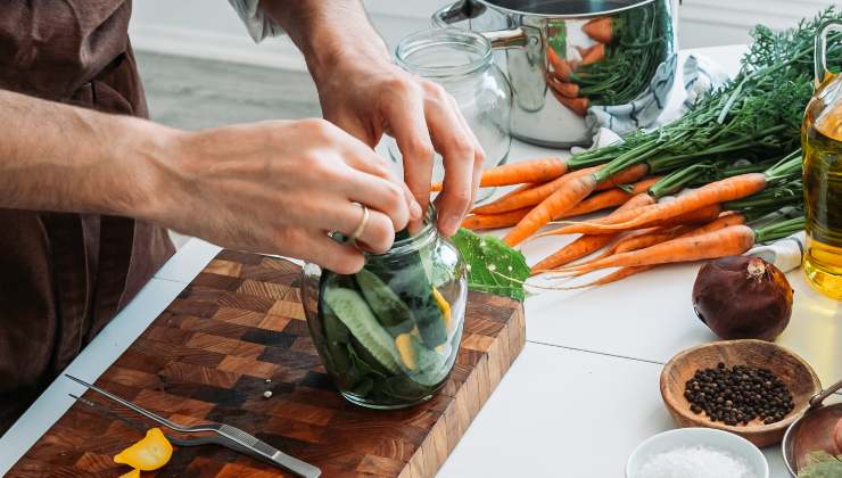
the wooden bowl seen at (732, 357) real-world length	10 centimetres.
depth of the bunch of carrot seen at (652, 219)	132 centimetres.
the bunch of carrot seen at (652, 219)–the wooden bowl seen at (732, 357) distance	19 centimetres.
